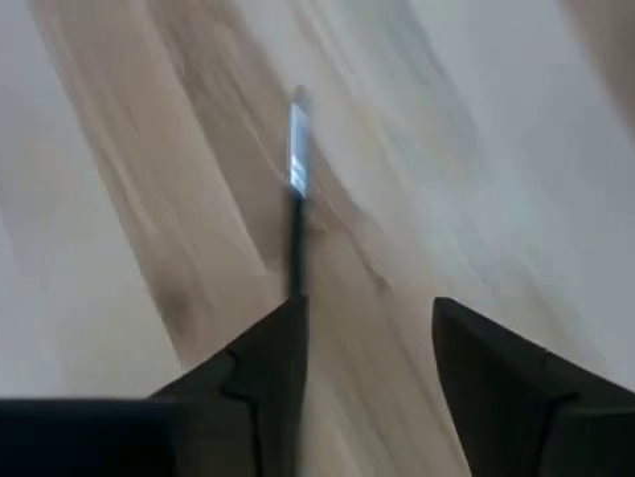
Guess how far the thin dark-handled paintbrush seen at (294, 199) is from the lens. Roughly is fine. around 16 centimeters
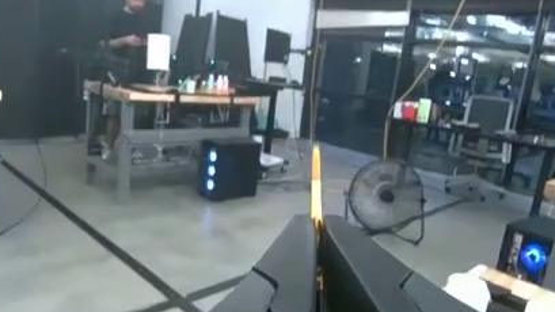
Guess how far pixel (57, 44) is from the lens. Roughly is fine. around 427 centimeters
